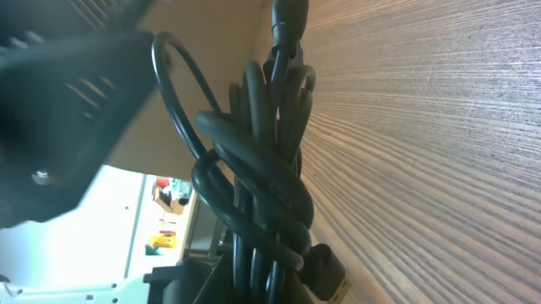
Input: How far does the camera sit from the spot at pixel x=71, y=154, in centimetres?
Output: 10.7 centimetres
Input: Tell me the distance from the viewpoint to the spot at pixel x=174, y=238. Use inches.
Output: 87.0 inches
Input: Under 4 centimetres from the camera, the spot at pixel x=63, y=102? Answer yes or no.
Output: no
